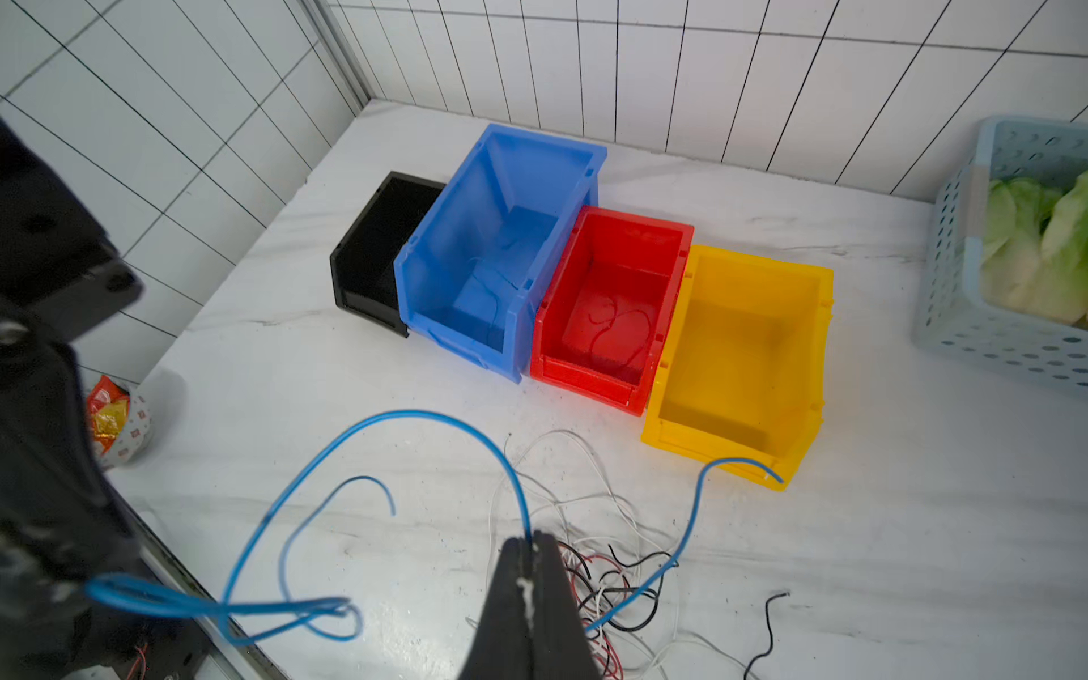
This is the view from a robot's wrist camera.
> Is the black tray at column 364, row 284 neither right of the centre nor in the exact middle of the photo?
yes
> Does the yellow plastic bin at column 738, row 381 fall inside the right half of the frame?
yes
